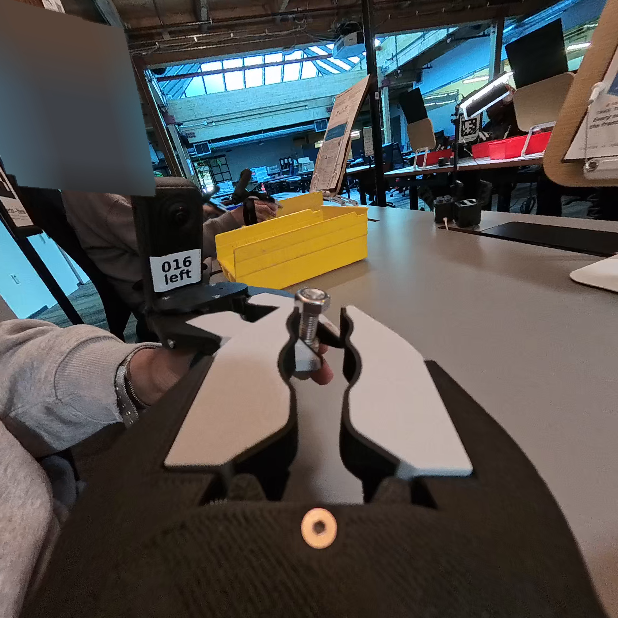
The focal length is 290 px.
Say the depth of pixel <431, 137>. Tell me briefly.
I'd estimate 2.53 m.

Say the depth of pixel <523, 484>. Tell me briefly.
I'd estimate 0.06 m.

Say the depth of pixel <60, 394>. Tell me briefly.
I'd estimate 0.28 m.

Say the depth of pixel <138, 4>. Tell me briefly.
I'd estimate 4.55 m.

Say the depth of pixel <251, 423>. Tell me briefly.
I'd estimate 0.07 m.

